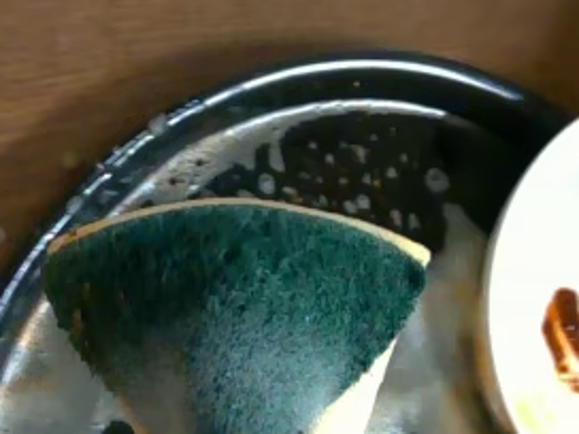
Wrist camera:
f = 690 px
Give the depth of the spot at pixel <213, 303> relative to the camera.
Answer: 84 millimeters.
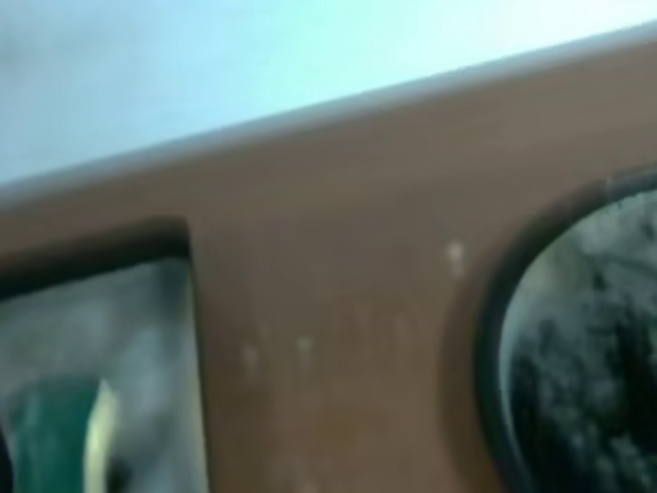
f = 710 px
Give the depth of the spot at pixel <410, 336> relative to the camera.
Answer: 457 millimeters.
